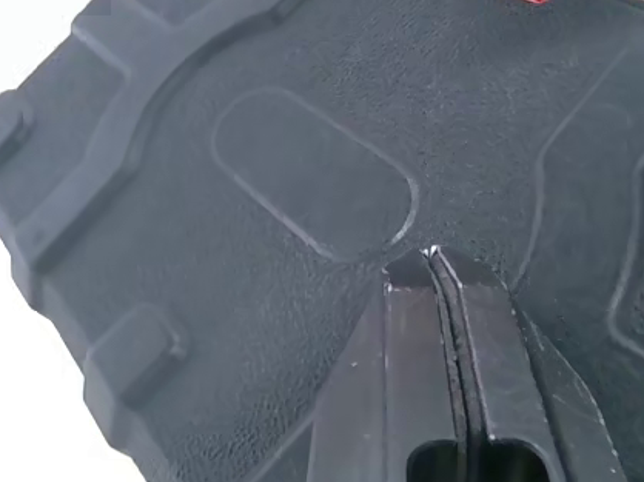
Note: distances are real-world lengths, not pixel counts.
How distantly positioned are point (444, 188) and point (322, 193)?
0.028 meters

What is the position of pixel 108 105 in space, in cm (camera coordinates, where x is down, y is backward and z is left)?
(-4.1, -18.9, 6.4)

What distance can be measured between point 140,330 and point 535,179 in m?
0.093

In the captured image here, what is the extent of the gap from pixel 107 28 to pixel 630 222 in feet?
0.585

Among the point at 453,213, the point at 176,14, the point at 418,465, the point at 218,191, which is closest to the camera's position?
the point at 418,465

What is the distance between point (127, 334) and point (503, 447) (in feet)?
0.347

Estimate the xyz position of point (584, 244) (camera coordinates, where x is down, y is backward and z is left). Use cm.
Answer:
(0.1, -10.3, -4.6)

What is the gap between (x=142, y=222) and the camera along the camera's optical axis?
16.0 centimetres

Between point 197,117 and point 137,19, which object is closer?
point 197,117

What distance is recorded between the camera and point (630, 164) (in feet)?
0.346

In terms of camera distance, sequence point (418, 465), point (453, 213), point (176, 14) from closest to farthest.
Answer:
point (418, 465) < point (453, 213) < point (176, 14)

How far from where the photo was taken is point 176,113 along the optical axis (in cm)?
17.2

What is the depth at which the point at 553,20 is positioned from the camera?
0.128 metres

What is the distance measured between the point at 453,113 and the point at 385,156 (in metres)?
0.017

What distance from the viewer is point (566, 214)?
0.350 ft

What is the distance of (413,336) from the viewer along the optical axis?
7.1 centimetres

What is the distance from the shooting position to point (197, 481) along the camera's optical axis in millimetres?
115

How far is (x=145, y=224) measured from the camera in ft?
0.525

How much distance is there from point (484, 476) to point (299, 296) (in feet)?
0.226

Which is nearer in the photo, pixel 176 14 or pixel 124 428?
pixel 124 428

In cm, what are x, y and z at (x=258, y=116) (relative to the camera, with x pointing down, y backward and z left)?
(-3.2, -15.6, 1.6)

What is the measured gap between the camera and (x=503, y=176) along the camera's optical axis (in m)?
0.116

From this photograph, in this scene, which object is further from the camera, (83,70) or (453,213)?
(83,70)
